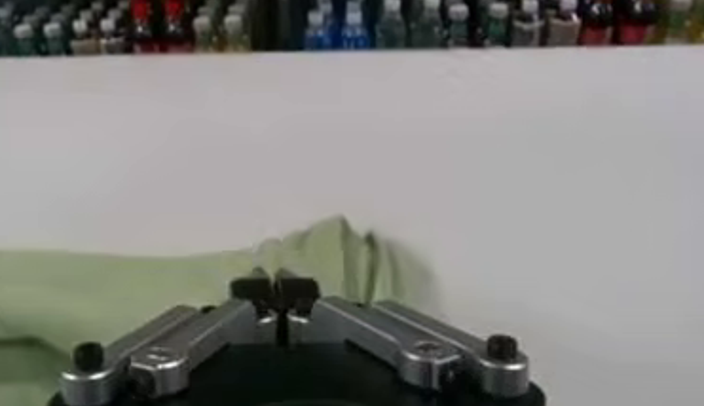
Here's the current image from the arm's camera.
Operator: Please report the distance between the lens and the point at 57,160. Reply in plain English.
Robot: Roughly 46.2 cm.
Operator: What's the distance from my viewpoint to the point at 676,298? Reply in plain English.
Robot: It's 36.1 cm away.
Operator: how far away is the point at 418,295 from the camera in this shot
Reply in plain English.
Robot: Estimated at 35.8 cm.
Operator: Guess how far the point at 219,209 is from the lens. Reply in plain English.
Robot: Around 41.6 cm.
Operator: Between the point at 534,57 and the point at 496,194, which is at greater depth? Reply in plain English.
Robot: Probably the point at 534,57.
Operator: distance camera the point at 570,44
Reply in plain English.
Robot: Its depth is about 135.5 cm.
